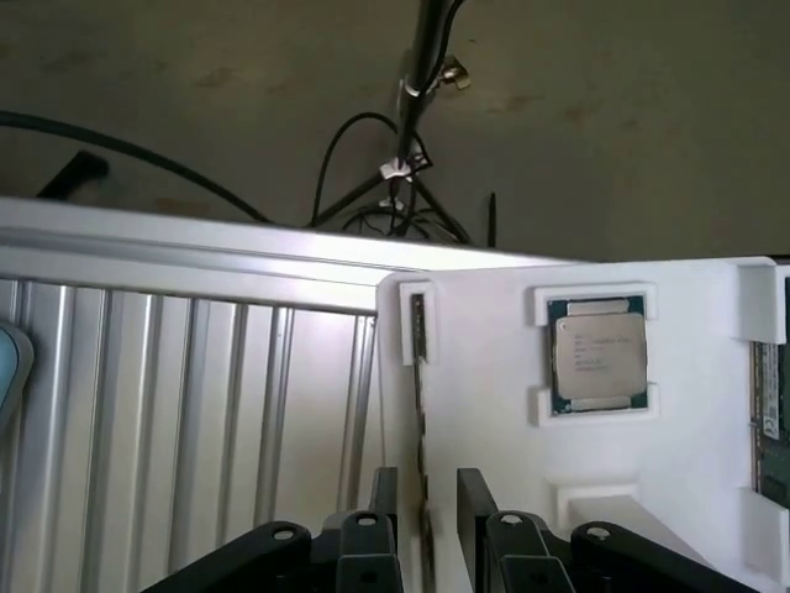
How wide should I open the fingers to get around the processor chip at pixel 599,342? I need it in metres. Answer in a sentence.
The processor chip at pixel 599,342 is roughly 0.043 m across.
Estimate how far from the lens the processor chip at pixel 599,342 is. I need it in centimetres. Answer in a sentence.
In this image, the depth of the processor chip at pixel 599,342 is roughly 21.9 cm.
